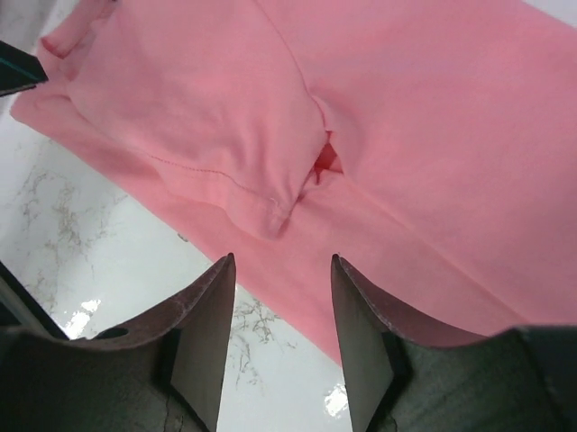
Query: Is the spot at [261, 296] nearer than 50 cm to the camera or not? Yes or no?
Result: Yes.
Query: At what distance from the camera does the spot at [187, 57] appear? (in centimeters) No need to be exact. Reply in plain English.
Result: 24 cm or so.
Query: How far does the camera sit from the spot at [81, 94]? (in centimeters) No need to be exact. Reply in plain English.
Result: It's 24 cm away.
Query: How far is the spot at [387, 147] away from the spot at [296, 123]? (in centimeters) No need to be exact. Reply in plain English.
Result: approx 6 cm
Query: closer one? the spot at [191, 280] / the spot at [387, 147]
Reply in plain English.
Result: Looks like the spot at [387, 147].
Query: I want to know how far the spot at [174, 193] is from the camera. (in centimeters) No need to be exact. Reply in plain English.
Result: Maybe 25 cm.
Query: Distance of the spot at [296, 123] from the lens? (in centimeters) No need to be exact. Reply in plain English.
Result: 22 cm, roughly.
